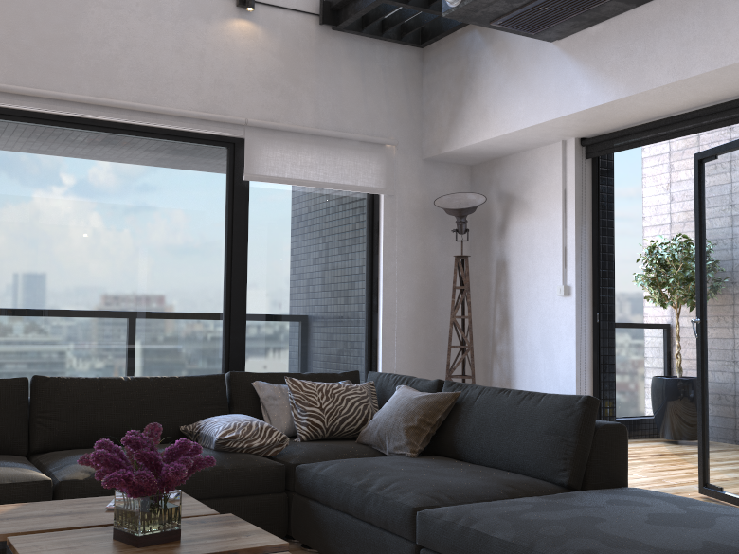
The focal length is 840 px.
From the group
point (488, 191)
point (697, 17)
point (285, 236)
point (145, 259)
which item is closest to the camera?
point (697, 17)

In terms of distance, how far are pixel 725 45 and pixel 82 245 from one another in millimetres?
3282

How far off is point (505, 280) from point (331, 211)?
1.19 m

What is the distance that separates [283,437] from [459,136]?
2.30 m

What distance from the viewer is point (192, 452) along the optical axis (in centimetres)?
231

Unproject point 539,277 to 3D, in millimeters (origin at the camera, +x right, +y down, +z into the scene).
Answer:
(1022, 0, 5086)

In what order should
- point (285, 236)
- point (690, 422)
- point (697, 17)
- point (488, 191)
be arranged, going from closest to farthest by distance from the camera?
point (697, 17) < point (285, 236) < point (488, 191) < point (690, 422)

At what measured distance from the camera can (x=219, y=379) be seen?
4291 mm

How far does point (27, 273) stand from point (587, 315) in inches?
122

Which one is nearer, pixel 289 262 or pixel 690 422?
pixel 289 262

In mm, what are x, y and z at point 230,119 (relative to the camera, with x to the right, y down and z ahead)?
(-802, -908, 4823)

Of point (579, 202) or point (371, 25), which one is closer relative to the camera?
point (579, 202)

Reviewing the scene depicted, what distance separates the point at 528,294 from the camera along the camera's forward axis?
17.0 feet

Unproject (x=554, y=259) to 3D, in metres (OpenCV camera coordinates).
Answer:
(1.09, -0.10, 4.98)

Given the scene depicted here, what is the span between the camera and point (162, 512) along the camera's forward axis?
221 centimetres

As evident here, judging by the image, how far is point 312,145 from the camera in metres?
5.12

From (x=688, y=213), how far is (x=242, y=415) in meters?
5.62

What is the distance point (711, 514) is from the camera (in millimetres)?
2598

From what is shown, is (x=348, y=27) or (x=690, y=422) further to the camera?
(x=690, y=422)

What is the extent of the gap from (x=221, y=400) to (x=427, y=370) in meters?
1.67

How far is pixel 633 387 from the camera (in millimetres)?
7952

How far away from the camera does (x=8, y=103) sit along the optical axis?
13.9 ft

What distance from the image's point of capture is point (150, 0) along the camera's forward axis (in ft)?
15.3
